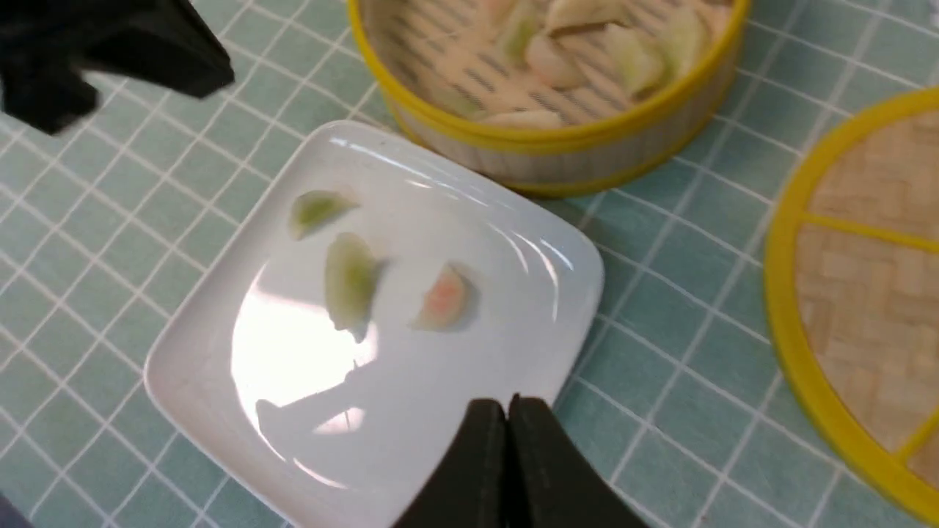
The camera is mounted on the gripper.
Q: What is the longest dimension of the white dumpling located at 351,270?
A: 63 mm.
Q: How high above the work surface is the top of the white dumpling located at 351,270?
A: 22 mm.
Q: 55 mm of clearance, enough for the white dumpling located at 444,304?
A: Yes.
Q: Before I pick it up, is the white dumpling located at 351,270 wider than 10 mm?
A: Yes.
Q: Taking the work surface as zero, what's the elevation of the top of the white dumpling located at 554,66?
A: 33 mm.
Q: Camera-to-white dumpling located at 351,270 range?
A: 431 mm.
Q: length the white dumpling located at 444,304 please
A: 40 mm.
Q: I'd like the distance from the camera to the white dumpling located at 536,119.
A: 402 mm.
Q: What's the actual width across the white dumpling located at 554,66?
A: 26 mm.
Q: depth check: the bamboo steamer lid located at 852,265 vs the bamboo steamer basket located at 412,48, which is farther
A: The bamboo steamer basket.
